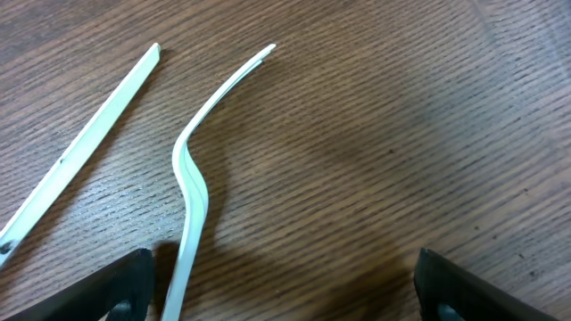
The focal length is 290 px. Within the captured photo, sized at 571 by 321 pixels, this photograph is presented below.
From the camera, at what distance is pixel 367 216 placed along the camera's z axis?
4.08 inches

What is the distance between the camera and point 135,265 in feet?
0.28

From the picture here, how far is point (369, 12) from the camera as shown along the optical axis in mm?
110

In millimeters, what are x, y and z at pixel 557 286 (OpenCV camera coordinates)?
(96, 45, 102)

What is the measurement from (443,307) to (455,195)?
0.04 metres

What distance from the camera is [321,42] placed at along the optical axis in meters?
0.11

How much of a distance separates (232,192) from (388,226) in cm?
5.7

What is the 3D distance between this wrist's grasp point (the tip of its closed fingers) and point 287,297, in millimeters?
15

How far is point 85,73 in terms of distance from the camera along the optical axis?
10.8 cm

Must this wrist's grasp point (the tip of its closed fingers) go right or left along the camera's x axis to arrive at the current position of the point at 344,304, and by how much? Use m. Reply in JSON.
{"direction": "right", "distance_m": 0.021}

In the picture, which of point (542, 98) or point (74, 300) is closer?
point (74, 300)

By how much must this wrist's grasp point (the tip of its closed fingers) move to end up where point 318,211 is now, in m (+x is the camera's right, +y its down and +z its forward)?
(0.012, -0.016, 0.008)

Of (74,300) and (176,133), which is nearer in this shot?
(74,300)

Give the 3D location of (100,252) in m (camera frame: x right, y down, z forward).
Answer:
(-0.066, 0.033, 0.102)

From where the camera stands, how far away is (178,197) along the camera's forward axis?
104 millimetres

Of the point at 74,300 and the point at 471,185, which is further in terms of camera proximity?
the point at 471,185

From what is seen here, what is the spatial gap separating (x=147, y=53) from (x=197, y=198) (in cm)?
5.6

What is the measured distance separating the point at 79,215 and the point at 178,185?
0.122 ft

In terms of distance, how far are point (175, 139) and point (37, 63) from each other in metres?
0.06

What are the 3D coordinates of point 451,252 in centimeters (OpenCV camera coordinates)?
(5.9, 3.3, 10.3)

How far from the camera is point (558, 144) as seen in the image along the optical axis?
107 millimetres

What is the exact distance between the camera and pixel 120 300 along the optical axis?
78 mm

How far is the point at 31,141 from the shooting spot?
0.11 meters
